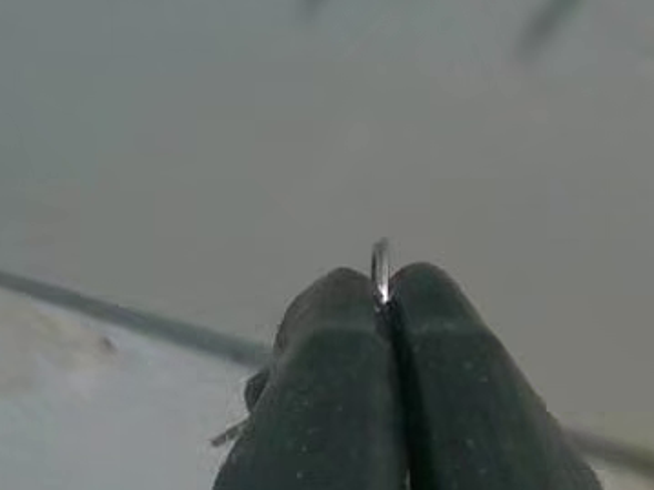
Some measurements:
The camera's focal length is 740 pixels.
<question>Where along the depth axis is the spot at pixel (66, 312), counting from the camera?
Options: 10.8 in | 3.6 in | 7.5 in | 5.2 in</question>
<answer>10.8 in</answer>
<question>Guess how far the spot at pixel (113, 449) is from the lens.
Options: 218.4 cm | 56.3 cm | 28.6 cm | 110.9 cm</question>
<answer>28.6 cm</answer>
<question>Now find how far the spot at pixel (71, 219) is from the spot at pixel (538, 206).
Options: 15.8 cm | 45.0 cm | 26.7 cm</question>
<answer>15.8 cm</answer>
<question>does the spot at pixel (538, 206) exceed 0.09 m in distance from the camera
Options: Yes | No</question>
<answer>Yes</answer>
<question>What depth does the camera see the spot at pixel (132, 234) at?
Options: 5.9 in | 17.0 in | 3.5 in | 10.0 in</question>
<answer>10.0 in</answer>
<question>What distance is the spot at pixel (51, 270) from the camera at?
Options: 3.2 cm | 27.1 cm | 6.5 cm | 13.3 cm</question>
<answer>27.1 cm</answer>
